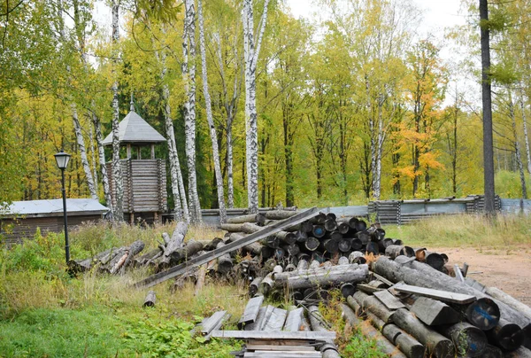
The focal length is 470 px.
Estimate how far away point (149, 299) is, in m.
8.672
